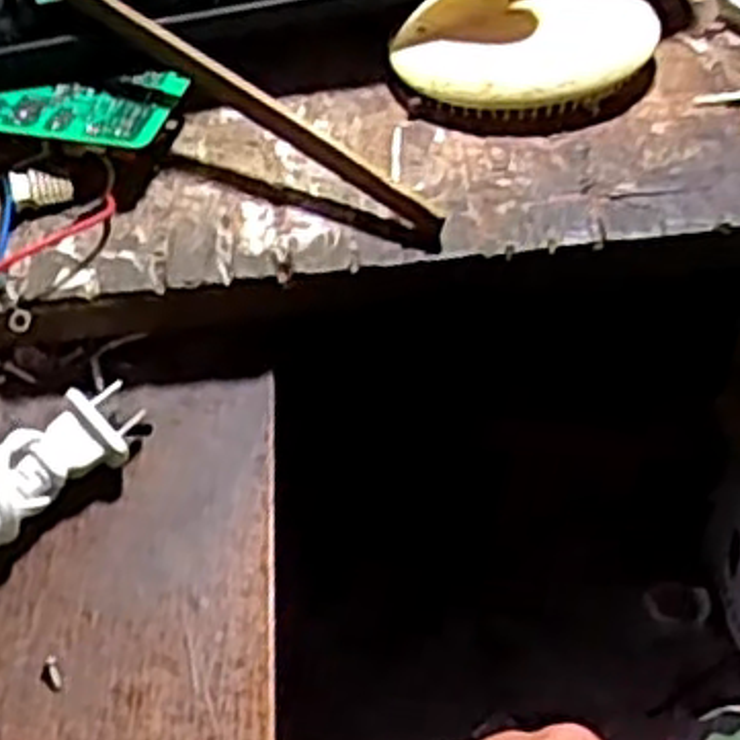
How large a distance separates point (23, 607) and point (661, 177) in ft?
0.816

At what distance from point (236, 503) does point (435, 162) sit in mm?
140

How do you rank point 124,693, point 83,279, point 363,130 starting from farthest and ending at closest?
point 363,130, point 83,279, point 124,693

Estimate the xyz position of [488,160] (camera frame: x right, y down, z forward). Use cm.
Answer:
(4.1, -7.2, 42.6)

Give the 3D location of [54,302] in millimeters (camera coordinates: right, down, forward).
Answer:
(-103, -22, 392)

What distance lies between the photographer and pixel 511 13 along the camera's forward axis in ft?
1.445

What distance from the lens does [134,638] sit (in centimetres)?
34.9

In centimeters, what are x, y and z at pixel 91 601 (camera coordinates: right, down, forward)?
(-8.3, 6.9, 35.8)

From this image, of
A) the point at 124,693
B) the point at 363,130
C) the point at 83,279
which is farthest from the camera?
the point at 363,130

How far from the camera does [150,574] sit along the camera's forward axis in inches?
14.34

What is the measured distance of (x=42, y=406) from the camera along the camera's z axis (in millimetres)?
405

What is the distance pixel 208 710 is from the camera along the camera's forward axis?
33.6cm

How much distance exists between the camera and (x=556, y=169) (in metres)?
0.421

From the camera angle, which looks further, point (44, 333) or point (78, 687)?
point (44, 333)

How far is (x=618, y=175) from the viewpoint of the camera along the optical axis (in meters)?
0.418

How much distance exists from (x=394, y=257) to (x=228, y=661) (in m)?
0.140

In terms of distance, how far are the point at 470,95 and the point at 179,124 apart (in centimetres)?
10.6

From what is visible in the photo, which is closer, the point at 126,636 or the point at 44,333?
the point at 126,636

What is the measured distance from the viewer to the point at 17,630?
0.350 meters

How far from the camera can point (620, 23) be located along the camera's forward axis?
44.8 cm

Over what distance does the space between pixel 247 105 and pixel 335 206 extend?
1.79 inches

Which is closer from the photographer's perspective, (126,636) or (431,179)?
(126,636)

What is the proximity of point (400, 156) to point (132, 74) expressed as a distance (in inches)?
4.03
